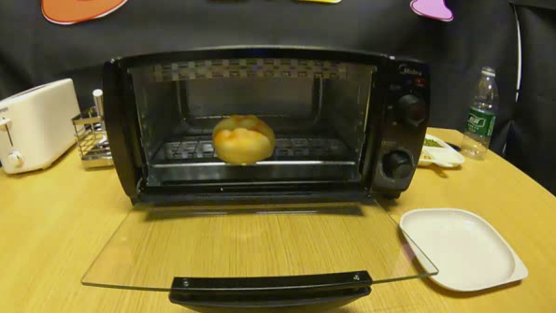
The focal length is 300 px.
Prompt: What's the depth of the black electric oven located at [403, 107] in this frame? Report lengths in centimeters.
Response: 27.5 cm

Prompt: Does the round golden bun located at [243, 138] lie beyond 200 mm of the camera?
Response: yes

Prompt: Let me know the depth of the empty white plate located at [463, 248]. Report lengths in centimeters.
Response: 25.9 cm

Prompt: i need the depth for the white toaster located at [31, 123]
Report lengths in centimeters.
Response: 36.0 cm

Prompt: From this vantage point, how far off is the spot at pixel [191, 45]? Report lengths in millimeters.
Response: 605 mm

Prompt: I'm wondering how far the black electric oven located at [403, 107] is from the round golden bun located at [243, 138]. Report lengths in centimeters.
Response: 16.2 cm

